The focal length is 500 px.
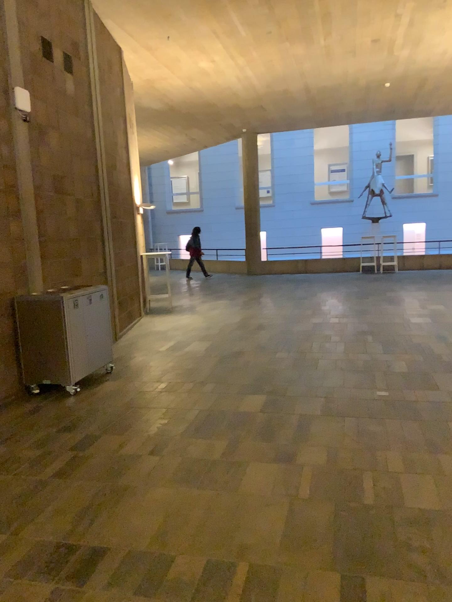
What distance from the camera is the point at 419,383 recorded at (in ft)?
15.3

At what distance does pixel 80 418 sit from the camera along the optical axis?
14.0 ft

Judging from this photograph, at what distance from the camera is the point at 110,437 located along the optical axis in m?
3.84

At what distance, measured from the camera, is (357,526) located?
256cm

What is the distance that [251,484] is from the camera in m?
3.05

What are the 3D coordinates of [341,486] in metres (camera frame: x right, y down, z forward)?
(0.69, 1.14, 2.96)

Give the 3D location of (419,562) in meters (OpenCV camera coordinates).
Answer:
(0.89, 1.22, 2.28)

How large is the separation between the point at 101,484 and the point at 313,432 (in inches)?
62.1

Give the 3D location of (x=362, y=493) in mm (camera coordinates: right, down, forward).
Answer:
(792, 1149, 2875)

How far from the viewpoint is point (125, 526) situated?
2656 mm

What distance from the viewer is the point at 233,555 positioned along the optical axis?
2385 mm

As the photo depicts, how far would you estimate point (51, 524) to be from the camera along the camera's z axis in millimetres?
2709

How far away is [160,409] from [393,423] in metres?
1.94

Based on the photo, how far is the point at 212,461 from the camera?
133 inches

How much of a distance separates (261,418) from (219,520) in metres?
1.44
